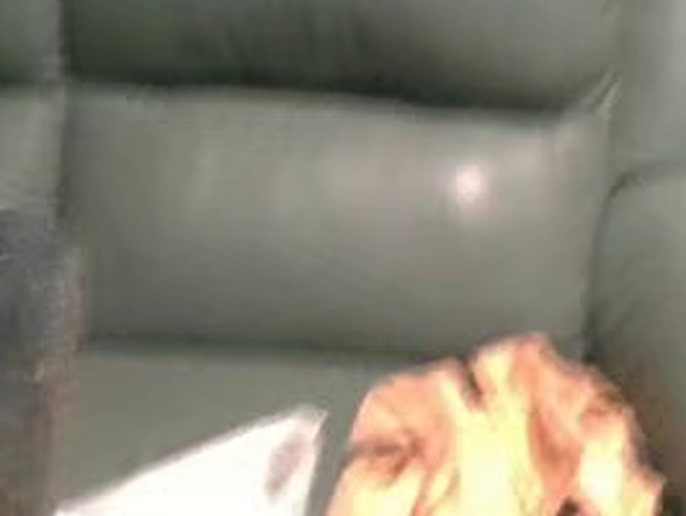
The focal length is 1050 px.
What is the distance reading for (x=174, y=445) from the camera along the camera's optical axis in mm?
856

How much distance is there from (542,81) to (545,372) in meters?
0.27

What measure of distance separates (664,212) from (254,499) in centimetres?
44.0

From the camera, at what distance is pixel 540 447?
82.7cm

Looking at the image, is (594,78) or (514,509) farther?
(594,78)

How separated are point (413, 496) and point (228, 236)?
0.957 ft

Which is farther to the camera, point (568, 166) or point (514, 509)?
point (568, 166)

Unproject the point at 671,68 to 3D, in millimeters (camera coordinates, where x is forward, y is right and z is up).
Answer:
(975, 307, 178)

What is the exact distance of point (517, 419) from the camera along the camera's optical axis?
2.803 ft

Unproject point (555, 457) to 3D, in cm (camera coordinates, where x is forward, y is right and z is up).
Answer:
(80.0, 15.9, -15.0)

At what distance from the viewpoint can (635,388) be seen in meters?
0.86

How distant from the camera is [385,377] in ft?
3.07

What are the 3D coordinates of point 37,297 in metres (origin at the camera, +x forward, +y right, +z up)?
(0.086, -0.025, -0.003)

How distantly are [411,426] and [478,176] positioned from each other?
0.814 ft

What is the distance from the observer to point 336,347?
956mm

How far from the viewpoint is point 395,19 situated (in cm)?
93.4

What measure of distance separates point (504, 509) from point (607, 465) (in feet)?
0.27

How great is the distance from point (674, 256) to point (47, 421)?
0.86 meters

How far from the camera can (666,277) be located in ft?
2.90

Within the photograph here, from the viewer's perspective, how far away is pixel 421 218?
3.098 ft
